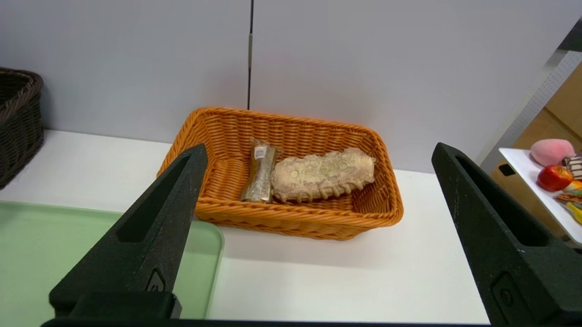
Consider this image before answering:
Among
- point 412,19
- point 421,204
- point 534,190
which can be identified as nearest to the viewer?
point 412,19

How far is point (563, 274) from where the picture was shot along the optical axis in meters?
0.070

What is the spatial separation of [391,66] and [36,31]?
0.485 m

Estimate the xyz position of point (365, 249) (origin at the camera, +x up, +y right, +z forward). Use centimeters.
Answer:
(-11.5, 10.0, 41.2)

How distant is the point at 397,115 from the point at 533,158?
0.928 metres

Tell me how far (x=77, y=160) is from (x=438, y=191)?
0.609 meters

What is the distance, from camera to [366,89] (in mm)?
439

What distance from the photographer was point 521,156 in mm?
1105

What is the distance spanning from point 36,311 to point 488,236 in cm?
40.6

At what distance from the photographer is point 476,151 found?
1.694 feet

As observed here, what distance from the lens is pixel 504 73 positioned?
1.367 ft

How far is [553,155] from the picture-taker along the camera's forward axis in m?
1.003

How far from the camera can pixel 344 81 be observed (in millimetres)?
430

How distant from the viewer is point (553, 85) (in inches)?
46.39

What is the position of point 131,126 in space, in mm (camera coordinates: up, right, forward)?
(68, -274, 499)

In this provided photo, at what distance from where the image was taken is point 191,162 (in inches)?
4.22

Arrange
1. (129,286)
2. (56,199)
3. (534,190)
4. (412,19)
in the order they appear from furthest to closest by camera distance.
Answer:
(534,190) > (56,199) > (412,19) > (129,286)

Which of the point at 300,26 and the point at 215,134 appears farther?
the point at 215,134

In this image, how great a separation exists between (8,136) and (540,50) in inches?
28.17

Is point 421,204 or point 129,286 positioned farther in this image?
point 421,204

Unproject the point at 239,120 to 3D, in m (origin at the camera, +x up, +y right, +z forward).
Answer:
(0.073, -0.085, 0.462)

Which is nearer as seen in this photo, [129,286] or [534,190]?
[129,286]

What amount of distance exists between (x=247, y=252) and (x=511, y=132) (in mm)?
1471
